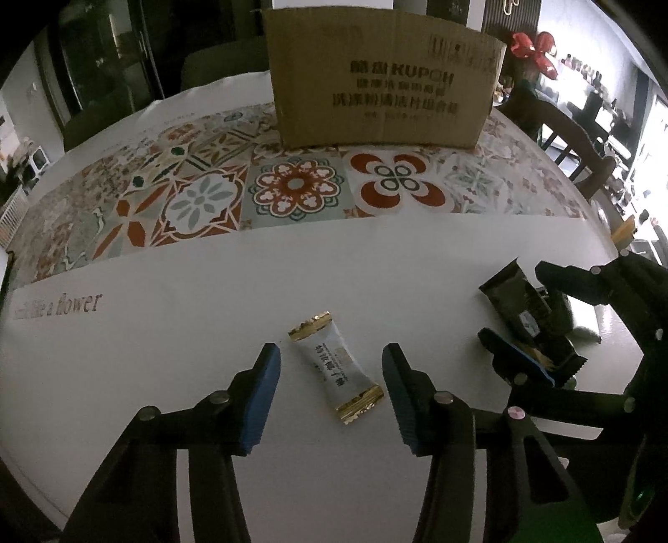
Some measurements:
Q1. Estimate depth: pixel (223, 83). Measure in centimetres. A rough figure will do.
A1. Roughly 44 centimetres from the viewpoint.

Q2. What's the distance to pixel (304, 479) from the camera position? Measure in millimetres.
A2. Depth: 104 millimetres.

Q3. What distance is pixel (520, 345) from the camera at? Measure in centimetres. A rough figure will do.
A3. Looks like 13 centimetres.

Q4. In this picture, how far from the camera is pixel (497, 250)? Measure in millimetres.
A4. 176 millimetres or so.

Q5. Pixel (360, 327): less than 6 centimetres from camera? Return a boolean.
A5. false

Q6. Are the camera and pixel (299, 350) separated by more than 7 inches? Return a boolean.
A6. false

